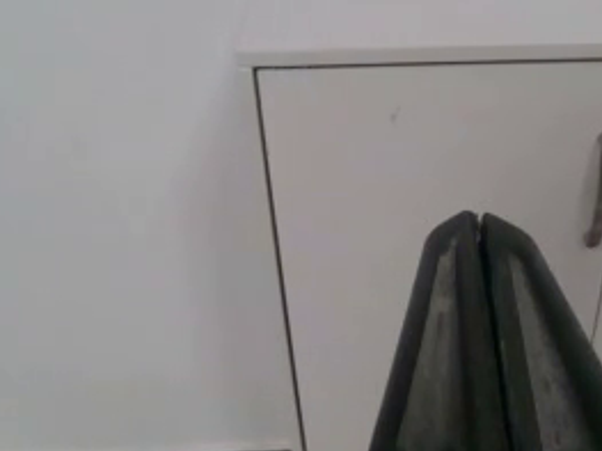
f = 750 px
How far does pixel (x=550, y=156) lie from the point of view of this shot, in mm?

approximately 454 millimeters

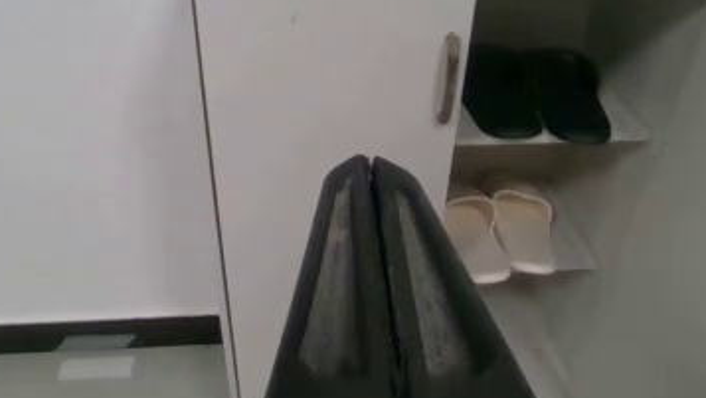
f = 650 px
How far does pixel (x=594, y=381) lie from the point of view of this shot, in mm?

approximately 836 millimeters

